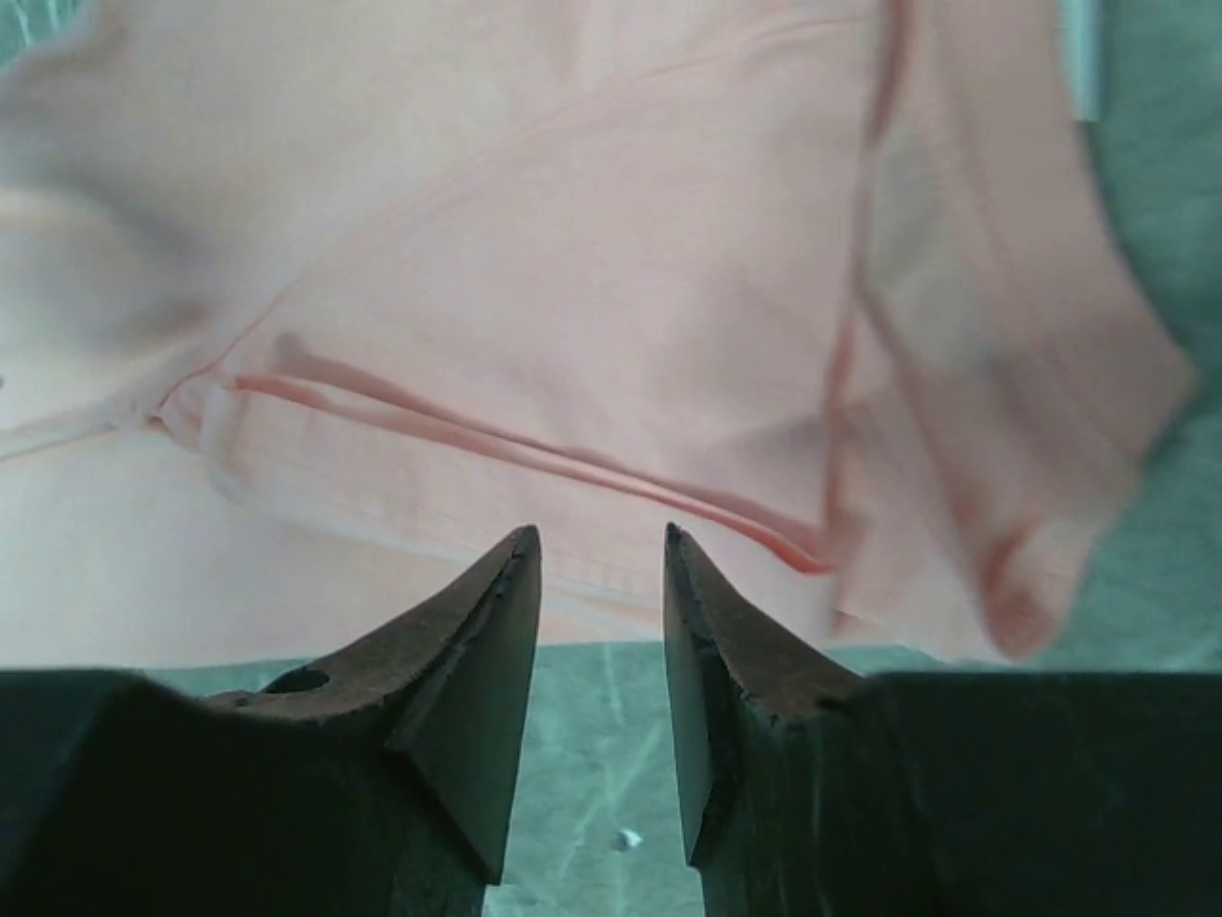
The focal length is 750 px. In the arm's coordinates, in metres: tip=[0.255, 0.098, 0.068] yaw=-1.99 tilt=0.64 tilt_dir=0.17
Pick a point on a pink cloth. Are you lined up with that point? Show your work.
Pink cloth: pixel (379, 285)
Going straight down, the gripper lands at: (692, 452)
Error right in the picture ≈ -0.095 m
Error up in the picture ≈ 0.039 m
Picture right, in the arm's axes = (cos(yaw), sin(yaw)) = (cos(-1.99), sin(-1.99)) = (-0.407, -0.913)
Picture up, in the arm's axes = (-sin(yaw), cos(yaw)) = (0.913, -0.407)
Move = error right · picture right + error up · picture up = -0.095 · (-0.407, -0.913) + 0.039 · (0.913, -0.407) = (0.074, 0.071) m
New position = tip + move = (0.255, 0.098) + (0.074, 0.071) = (0.329, 0.169) m
Length of the move = √(0.074² + 0.071²) = 0.103 m
Lined up (within 0.02 m)? 0.103 ≥ 0.02, so no
